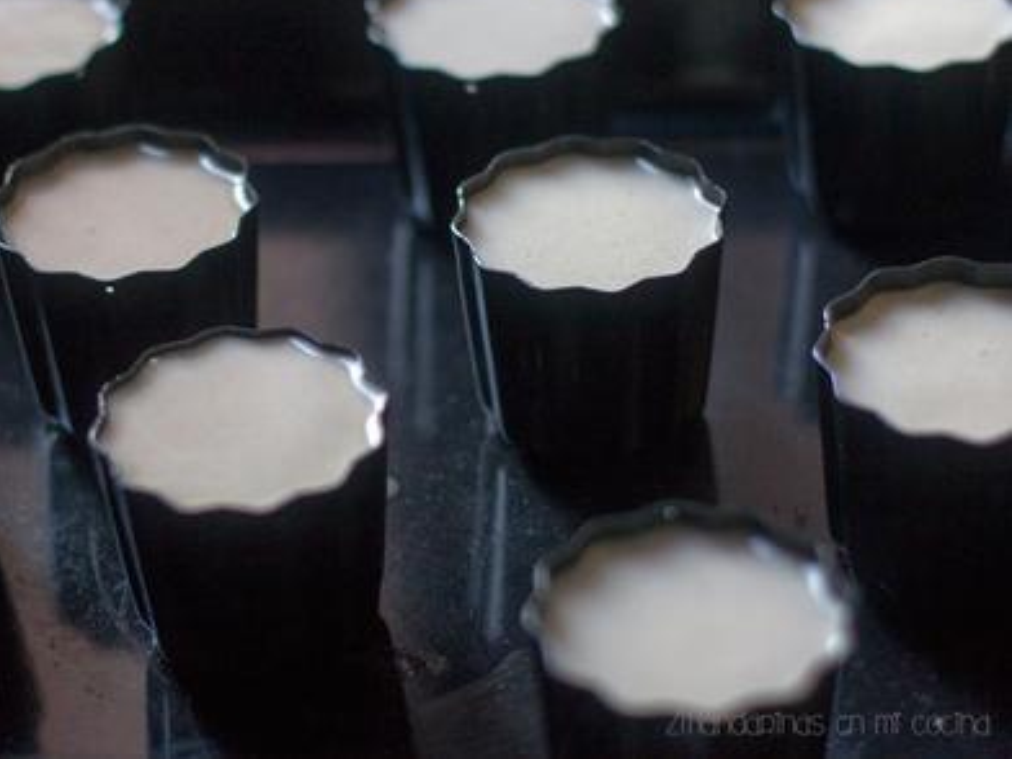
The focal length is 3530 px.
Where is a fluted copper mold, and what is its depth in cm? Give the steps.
Pixel: (259, 553)
Endpoints: (215, 329), (282, 667)
Span in pixels = √((282 − 215)² + (667 − 329)²) = 345 px
Physical span ≈ 6.4 cm
Distance = focal length × physical span ÷ span in pixels = 3530 × 6.4 ÷ 345 = 65.5 cm
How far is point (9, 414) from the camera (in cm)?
74.7
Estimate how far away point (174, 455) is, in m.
0.666
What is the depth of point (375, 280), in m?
0.786
